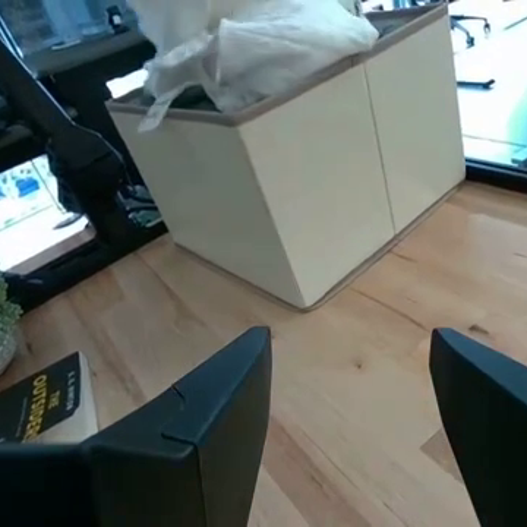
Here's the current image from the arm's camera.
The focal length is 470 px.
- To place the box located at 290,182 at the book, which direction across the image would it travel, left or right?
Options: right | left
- left
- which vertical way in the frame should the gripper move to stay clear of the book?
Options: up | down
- up
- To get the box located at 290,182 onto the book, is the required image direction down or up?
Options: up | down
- down
